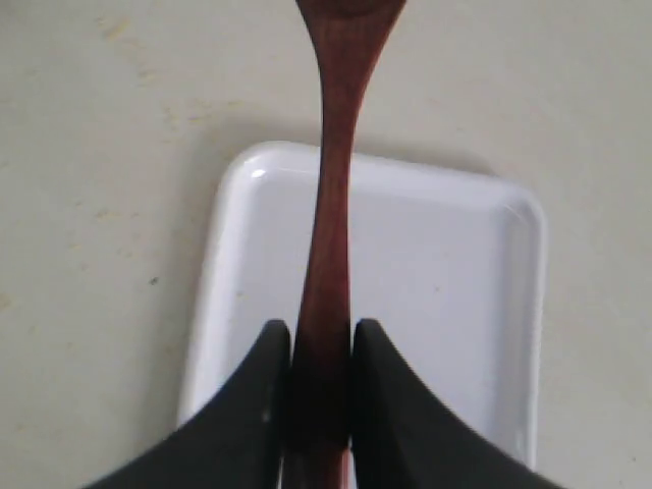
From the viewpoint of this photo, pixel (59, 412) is 247 millimeters away.
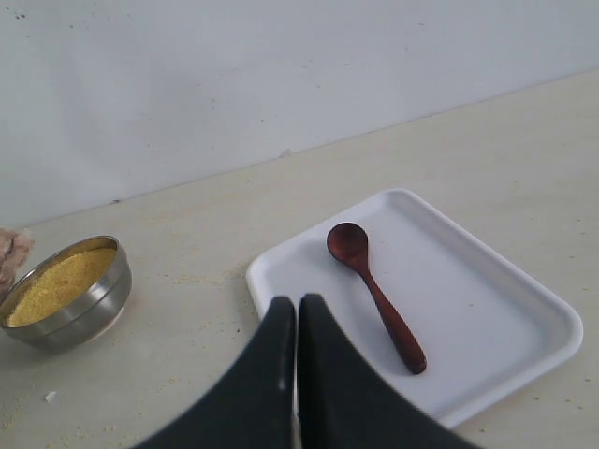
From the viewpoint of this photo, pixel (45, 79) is 699 millimeters away.
